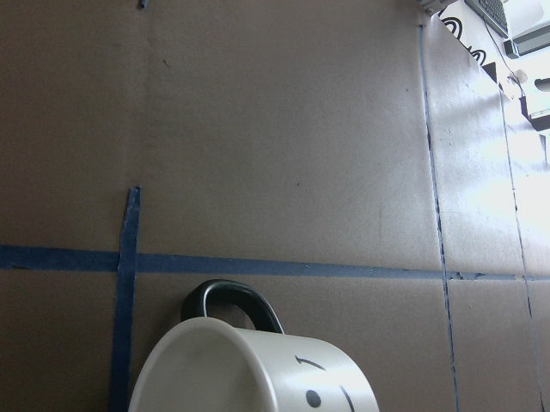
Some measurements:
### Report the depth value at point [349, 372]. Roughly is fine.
Approximately 193mm.

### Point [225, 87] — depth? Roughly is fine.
Approximately 272mm.

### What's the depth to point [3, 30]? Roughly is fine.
Approximately 180mm.

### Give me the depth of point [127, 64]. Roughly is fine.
Approximately 222mm.

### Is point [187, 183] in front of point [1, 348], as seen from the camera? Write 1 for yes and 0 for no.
0

